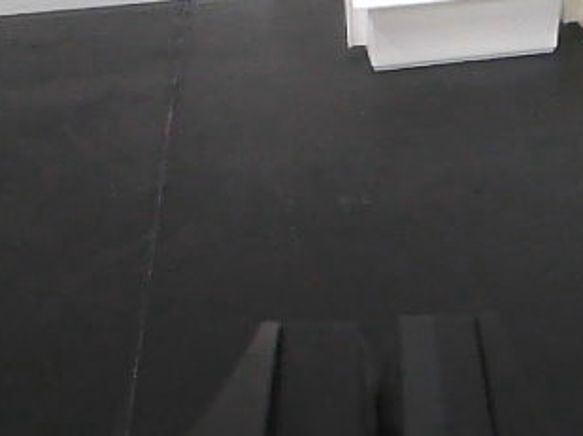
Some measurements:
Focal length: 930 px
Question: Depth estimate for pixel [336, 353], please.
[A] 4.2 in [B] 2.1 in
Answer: A

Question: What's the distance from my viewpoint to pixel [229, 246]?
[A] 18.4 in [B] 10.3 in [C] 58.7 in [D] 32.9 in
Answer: A

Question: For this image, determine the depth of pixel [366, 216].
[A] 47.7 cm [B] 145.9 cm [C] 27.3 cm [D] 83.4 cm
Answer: A

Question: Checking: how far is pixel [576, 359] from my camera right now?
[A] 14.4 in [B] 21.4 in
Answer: A

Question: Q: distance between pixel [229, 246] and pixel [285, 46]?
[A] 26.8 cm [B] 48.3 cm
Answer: A

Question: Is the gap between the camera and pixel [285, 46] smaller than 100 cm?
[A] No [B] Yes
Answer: B

